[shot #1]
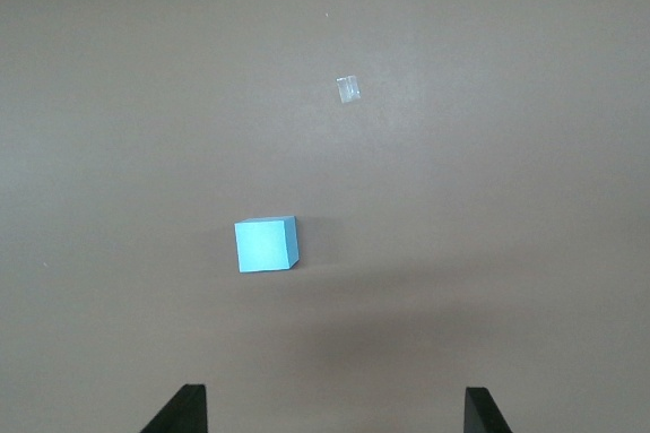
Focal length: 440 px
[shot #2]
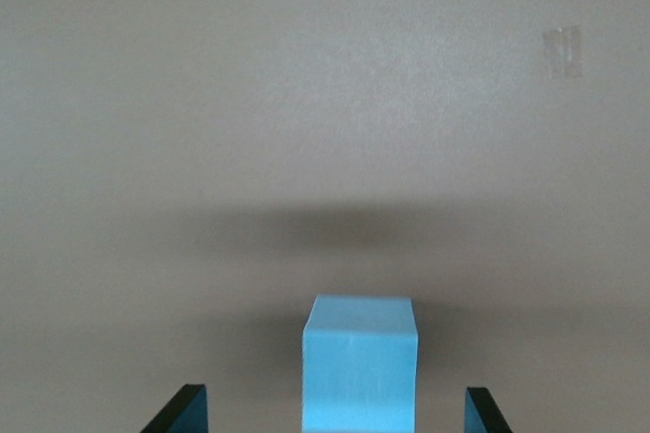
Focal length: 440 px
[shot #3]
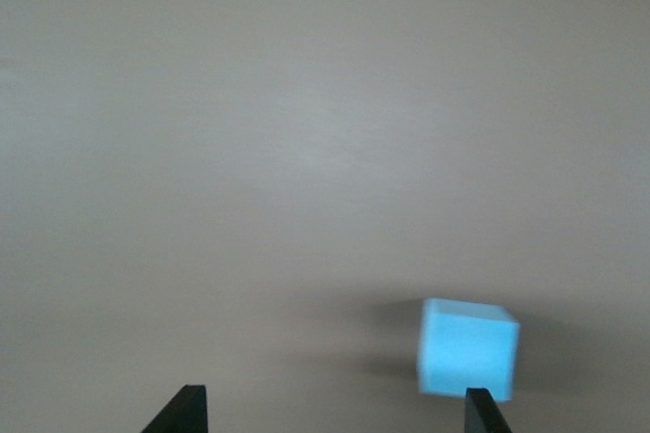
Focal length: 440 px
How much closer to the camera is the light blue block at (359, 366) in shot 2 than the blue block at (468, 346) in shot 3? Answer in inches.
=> 3.5in
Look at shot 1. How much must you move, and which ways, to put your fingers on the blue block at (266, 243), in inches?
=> left: 4.2in / up: 0.6in / forward: 14.1in
